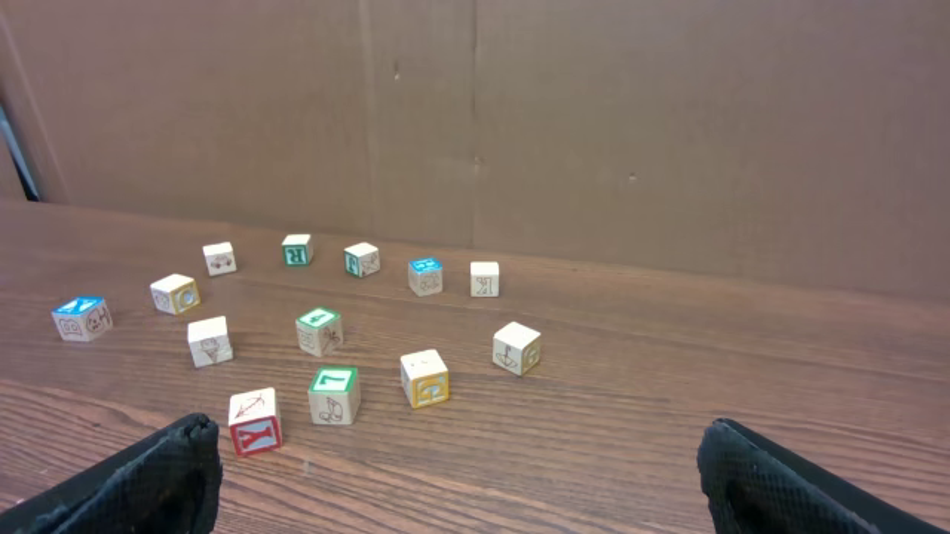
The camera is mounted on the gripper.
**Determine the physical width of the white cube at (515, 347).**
Approx. 0.039 metres

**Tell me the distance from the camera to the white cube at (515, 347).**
Approx. 0.399 metres

